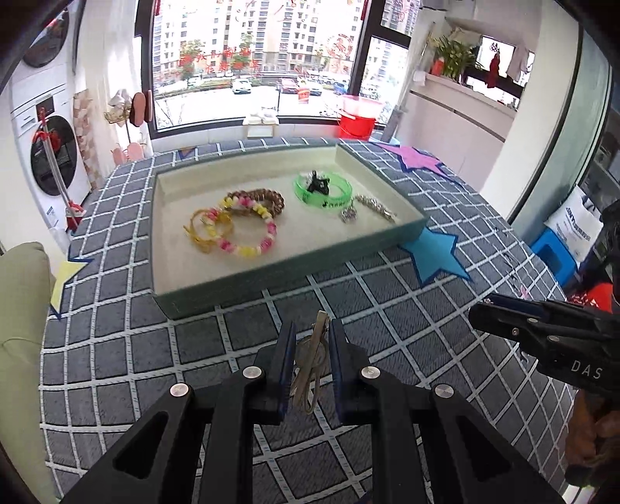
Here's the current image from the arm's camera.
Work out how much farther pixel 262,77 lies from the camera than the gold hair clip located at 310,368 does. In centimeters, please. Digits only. 134.6
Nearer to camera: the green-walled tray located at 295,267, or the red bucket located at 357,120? green-walled tray
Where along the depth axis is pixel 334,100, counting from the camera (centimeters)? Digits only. 177.8
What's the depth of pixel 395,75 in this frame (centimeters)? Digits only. 162.4
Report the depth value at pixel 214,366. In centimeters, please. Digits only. 15.1
